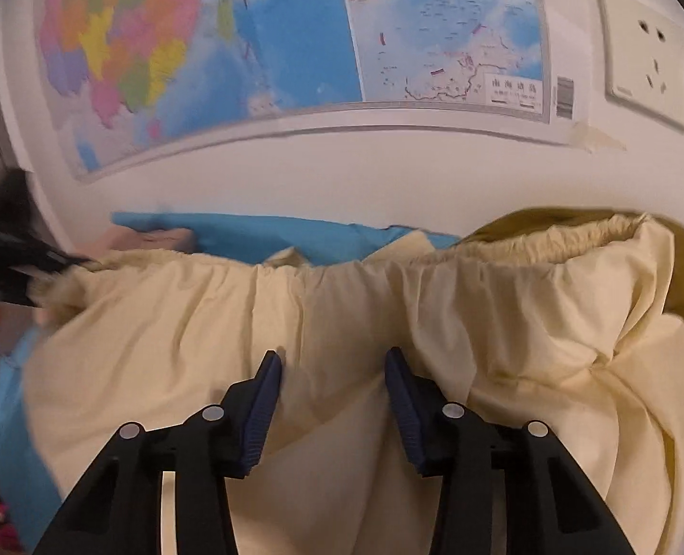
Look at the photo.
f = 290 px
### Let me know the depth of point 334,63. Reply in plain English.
From the viewpoint of this photo, point 334,63 is 18.2 cm away.

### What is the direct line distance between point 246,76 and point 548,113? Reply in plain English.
The vector from point 246,76 to point 548,113 has a length of 25.1 cm.

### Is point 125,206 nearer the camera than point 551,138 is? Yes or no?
no

